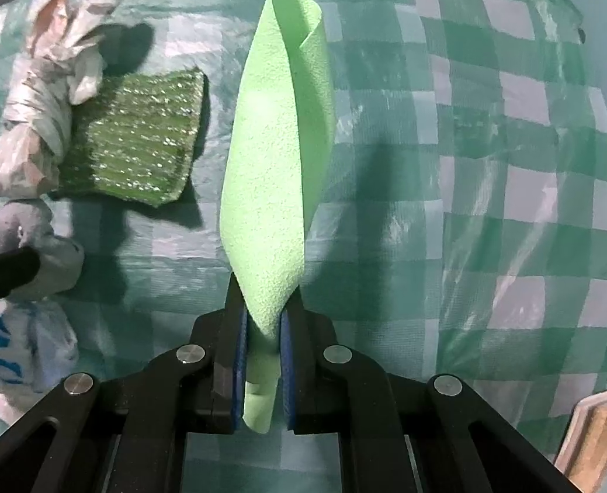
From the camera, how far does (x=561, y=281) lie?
0.173 metres

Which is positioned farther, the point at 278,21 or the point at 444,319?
the point at 444,319

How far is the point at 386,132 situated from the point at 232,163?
104 millimetres

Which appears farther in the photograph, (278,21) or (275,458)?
(275,458)

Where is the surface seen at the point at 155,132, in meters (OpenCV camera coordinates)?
(-0.078, -0.059, 0.172)

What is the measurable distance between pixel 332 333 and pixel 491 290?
124 mm

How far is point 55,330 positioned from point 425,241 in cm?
20.4

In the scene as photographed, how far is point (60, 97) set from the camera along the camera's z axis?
0.150 meters

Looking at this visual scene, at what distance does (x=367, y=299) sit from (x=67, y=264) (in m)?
0.153

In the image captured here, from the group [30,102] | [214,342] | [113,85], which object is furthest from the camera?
[113,85]

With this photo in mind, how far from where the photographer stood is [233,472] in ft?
0.596

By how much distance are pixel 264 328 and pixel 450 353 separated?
0.396 ft

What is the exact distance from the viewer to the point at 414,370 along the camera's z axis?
178 mm

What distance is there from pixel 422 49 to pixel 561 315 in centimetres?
17.6

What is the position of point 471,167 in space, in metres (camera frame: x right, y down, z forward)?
(0.092, -0.040, 0.177)

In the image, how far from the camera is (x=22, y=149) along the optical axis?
0.441 ft

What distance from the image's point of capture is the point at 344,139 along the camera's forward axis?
18.0 centimetres

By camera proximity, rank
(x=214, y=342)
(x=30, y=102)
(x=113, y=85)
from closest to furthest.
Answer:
1. (x=214, y=342)
2. (x=30, y=102)
3. (x=113, y=85)

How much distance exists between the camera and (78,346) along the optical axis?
0.607 ft

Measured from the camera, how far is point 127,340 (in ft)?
0.604

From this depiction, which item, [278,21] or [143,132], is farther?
[143,132]

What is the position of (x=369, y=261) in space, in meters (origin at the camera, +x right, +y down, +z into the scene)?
(0.033, 0.008, 0.179)

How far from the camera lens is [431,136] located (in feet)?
0.585
